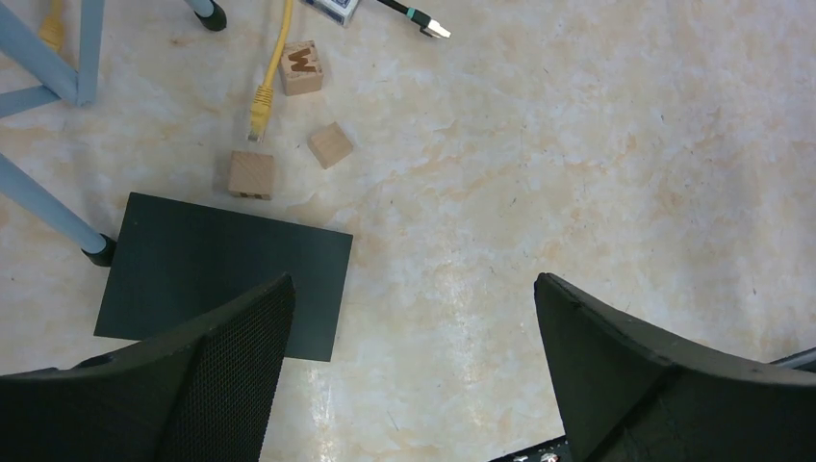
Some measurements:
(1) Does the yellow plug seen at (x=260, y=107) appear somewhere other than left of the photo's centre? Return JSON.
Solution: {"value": "no"}
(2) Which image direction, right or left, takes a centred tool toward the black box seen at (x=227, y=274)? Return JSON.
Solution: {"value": "left"}
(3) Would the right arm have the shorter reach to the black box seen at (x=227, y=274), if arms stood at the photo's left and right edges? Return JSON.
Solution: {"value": "no"}
